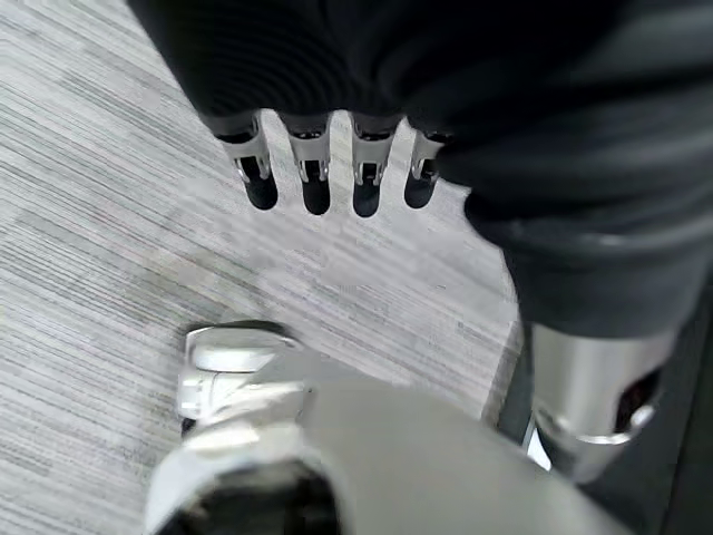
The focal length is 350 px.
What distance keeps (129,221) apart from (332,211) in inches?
13.39

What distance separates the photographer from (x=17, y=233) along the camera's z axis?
1.780 feet

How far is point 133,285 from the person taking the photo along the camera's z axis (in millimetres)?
578

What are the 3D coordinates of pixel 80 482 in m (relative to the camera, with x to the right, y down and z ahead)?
(-0.440, 0.301, 0.545)

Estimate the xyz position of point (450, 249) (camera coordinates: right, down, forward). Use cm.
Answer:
(18.1, -8.2, 72.7)

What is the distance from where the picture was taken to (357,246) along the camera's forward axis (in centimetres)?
67.6

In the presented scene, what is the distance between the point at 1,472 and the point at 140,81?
0.655 metres

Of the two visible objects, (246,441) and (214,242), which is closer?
(246,441)

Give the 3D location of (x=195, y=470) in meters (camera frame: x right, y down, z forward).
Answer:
(-0.055, 0.059, 0.114)

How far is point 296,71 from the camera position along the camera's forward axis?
68 millimetres

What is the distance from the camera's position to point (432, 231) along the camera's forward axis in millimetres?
719

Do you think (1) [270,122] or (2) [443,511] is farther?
(1) [270,122]

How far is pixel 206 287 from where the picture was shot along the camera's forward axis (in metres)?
0.605

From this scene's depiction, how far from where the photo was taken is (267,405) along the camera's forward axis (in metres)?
0.133

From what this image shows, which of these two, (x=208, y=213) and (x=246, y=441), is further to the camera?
(x=208, y=213)

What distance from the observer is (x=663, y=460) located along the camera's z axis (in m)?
0.644

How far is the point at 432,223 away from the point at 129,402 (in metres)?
0.628

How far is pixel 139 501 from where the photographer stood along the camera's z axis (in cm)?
56.4

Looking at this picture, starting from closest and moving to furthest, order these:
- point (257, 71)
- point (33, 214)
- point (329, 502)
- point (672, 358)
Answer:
point (257, 71)
point (329, 502)
point (33, 214)
point (672, 358)

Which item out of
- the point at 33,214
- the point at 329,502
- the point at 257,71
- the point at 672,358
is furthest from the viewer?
the point at 672,358

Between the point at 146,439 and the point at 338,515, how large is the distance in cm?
61.5

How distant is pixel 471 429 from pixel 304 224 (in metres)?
0.582

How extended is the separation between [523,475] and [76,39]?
2.791 ft
